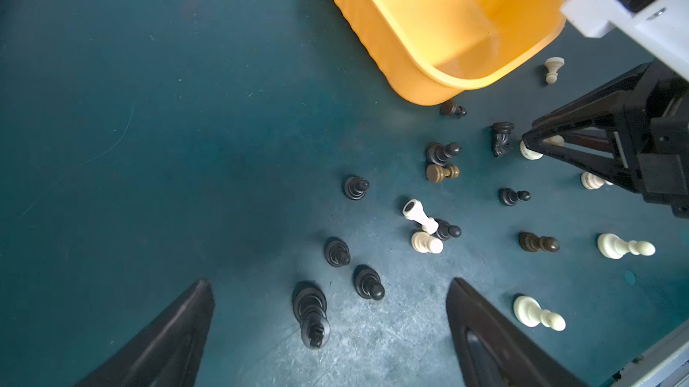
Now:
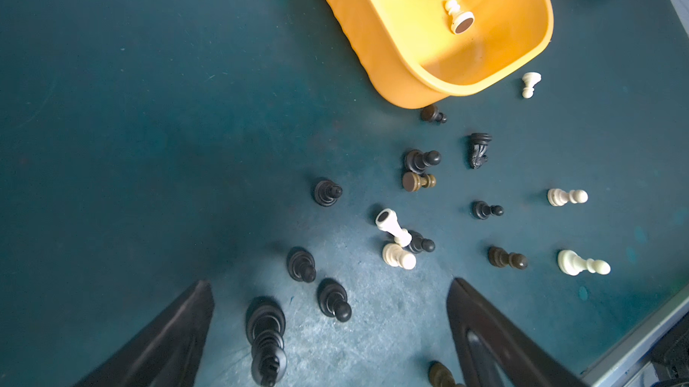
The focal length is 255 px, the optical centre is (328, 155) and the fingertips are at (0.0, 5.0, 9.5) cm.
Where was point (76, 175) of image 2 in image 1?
[152, 184]
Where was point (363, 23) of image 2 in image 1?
[377, 32]
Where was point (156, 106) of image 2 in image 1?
[208, 124]
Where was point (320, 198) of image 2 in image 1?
[350, 193]
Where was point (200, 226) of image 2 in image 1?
[249, 222]
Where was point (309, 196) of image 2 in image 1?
[340, 192]
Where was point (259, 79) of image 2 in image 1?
[290, 92]
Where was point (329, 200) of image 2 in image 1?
[358, 194]
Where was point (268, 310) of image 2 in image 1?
[310, 291]
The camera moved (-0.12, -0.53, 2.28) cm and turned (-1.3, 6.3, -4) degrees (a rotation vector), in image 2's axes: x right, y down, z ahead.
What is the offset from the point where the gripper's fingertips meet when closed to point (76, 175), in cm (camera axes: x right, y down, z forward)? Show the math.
Same point in image 1: (152, 184)
Lens distortion: small
With the camera's turn undone = (152, 184) rotated by (1.3, -6.3, 4) degrees = (106, 166)
Parallax in x = 106 - 76 = 30 px
Pixels from centre = 106 - 328 = -222 px
Depth = (focal length · move right - pixels from centre · move ahead) / parallax = (255 · (-0.12) - (-222) · 2.28) / 30 = (-30.6 - (-506.16)) / 30 = 475.56 / 30 = 15.9 cm
Right of the camera = (x - centre x) · depth / focal length = (76 - 328) · 15.9 / 255 = -15.7 cm
Down from the camera = (y - centre y) · depth / focal length = (175 - 155) · 15.9 / 255 = 1.2 cm
From the fingertips = (right, down, depth) - fingertips = (-15.7, 1.2, 15.9) - (0.0, 5.0, 9.5) = (-15.7, -3.8, 6.4) cm
Between the fingers? no
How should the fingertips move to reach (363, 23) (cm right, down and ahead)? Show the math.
Same point in image 1: (377, 32)
Lens distortion: small
With the camera's turn undone = (377, 32) rotated by (1.3, -6.3, 4) degrees = (357, 30)
Parallax in y = 30 - 23 = 7 px, too small to triangulate
Depth ≈ 18.8 cm
Right of the camera ≈ 2.6 cm
Down from the camera ≈ -9.1 cm
From the fingertips = (right, down, depth) - fingertips = (2.6, -9.1, 18.8) - (0.0, 5.0, 9.5) = (2.6, -14.1, 9.3) cm
Between the fingers? no
